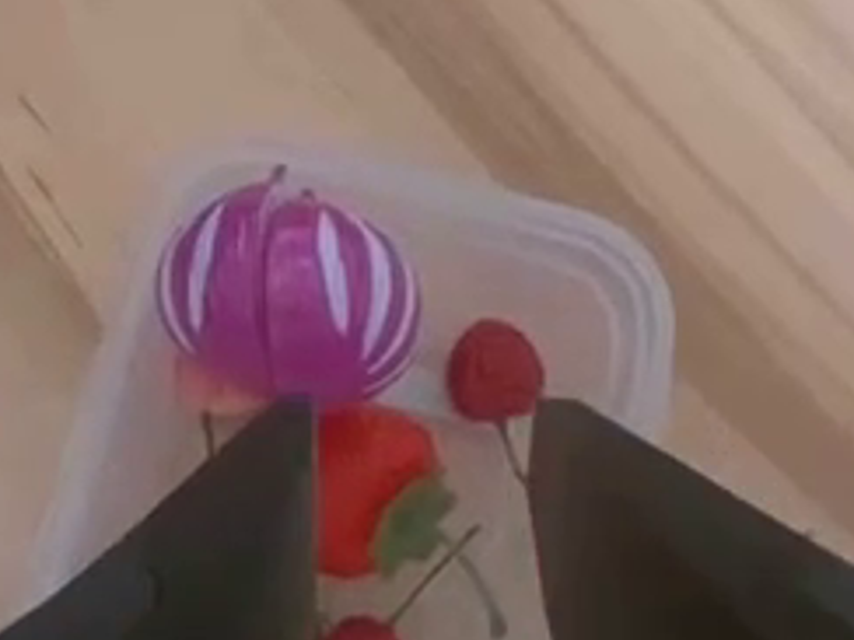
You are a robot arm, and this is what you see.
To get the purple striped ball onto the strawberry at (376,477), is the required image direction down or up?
Down
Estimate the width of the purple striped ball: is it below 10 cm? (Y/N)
Y
